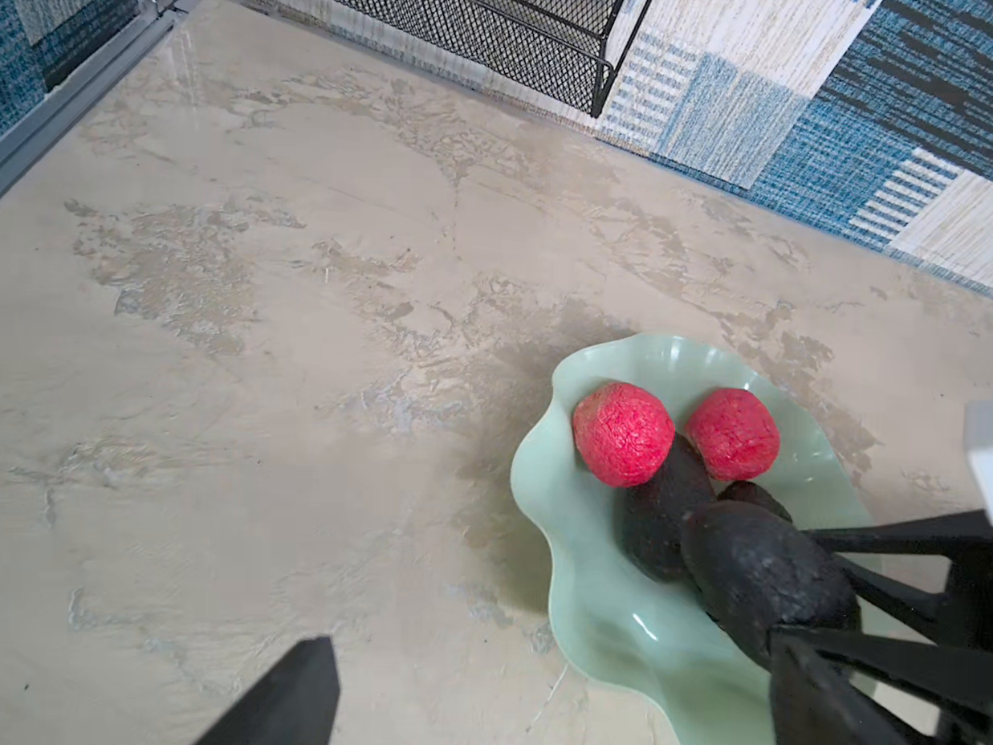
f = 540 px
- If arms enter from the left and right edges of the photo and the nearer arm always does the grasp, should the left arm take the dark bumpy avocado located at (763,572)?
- No.
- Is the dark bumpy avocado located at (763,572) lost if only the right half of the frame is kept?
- No.
